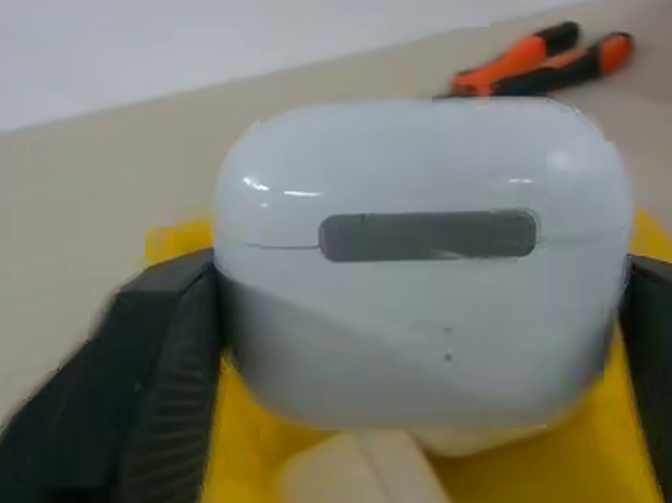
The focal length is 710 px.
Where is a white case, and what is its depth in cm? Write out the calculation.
Pixel: (420, 255)
Edge pixels: (217, 263), (624, 263)
Size in the image = 624 - 217 = 407 px
Real size ~ 5.1 cm
Depth = focal length * real size / size in the image = 710 * 5.1 / 407 = 8.9 cm
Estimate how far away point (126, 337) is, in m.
0.073
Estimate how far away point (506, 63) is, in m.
0.439
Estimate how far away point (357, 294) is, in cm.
8.6
